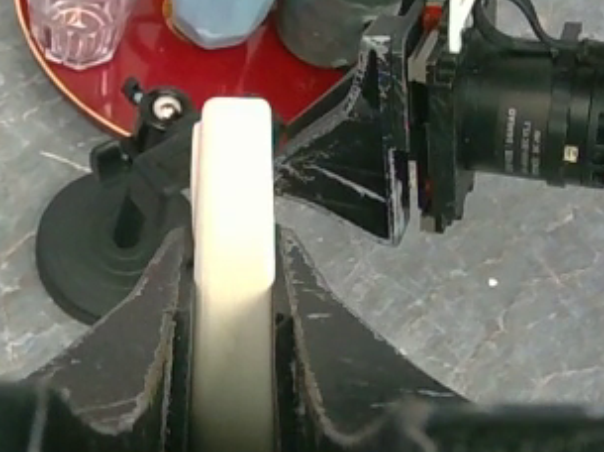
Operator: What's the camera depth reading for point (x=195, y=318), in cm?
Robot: 10.9 cm
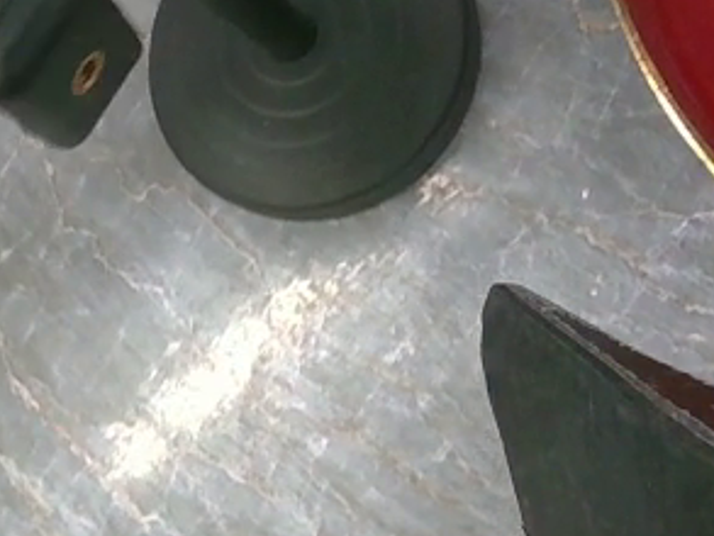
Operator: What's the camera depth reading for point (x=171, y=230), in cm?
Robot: 32.6 cm
